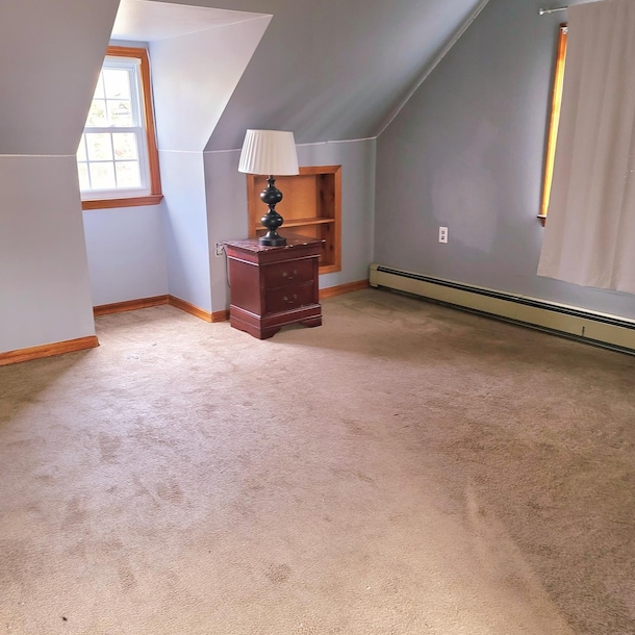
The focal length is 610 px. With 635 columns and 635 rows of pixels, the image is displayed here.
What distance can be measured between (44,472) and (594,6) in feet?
11.2

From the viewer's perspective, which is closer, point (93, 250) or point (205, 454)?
point (205, 454)

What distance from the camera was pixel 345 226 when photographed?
4.79m

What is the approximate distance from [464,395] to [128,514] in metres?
1.68

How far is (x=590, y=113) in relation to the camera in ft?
10.7

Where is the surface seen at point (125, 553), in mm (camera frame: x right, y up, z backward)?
(-599, -735, -1898)

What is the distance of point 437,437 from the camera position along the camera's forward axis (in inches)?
102

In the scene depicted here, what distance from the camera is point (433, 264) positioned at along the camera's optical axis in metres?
4.61

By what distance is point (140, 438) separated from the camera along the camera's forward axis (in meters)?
2.61

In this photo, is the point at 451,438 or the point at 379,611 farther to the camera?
the point at 451,438

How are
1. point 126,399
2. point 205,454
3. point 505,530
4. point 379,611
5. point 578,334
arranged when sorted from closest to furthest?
point 379,611
point 505,530
point 205,454
point 126,399
point 578,334

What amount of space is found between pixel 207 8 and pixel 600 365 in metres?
2.74

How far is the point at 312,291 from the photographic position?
402cm

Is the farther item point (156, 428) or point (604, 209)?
point (604, 209)

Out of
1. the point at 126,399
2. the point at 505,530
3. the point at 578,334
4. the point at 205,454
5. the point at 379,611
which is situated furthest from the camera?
the point at 578,334

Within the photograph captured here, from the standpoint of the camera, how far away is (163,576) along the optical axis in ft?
5.90

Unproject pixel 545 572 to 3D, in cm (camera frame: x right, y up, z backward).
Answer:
(68, -75, -181)

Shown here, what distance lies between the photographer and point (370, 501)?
2156 millimetres

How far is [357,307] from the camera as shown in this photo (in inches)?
177

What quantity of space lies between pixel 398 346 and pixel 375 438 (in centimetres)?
119

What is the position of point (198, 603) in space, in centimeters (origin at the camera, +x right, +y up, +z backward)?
(-33, -80, -170)

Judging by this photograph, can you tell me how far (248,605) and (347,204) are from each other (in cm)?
352

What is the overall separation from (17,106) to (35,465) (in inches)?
68.2
